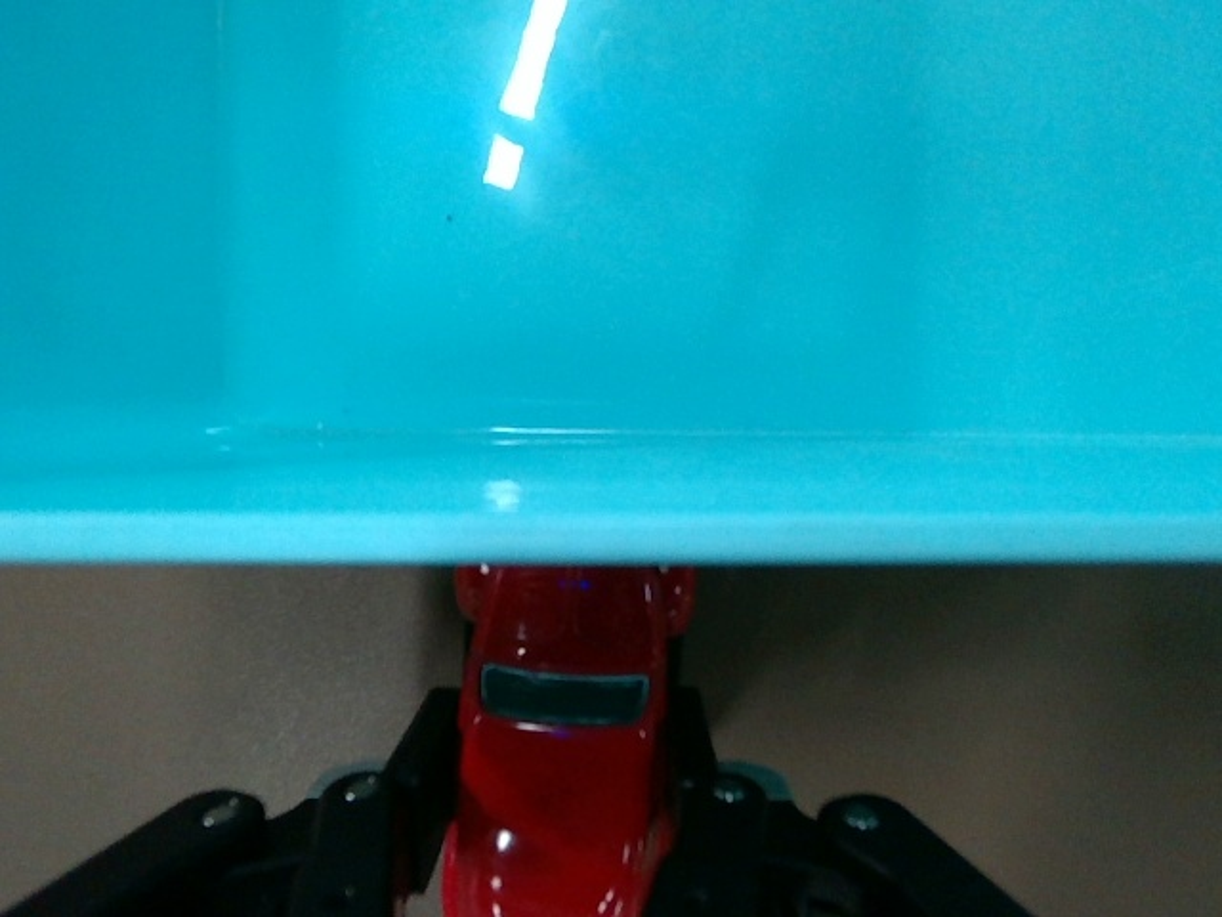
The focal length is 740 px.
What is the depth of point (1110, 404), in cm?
16.6
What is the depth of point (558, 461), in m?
0.135
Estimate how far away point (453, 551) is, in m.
0.064
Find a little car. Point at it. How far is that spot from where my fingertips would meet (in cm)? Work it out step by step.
Where the fingertips would meet: at (566, 730), depth: about 16.4 cm
Little car: at (562, 831), depth: about 11.8 cm
Ahead = object depth - fingertip depth = 11.8 - 16.4 = -4.6 cm
Right of the fingertips: about 0.2 cm
Down from the fingertips: about 0.0 cm
Total distance = sqrt(ahead^2 + right^2 + down^2) = sqrt((-4.6)^2 + 0.2^2 + 0.0^2) = 4.6 cm
